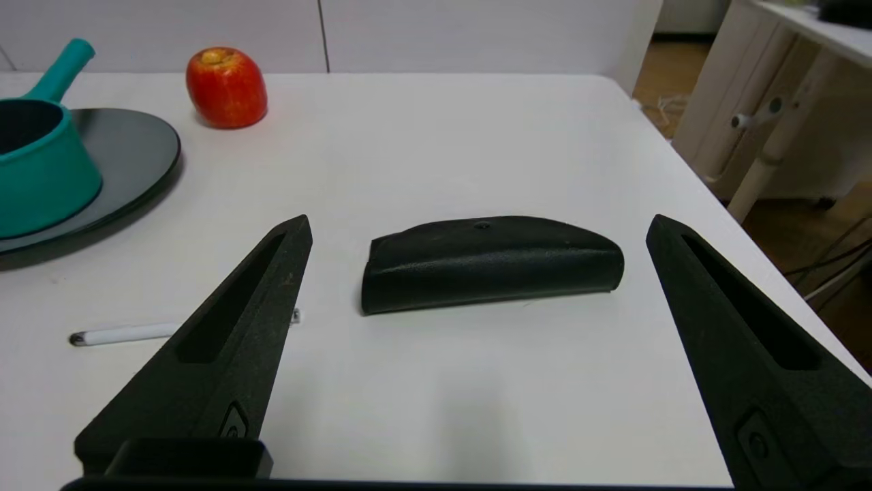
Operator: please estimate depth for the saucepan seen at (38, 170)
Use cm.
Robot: 31.8 centimeters
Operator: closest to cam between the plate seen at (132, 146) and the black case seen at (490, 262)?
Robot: the black case
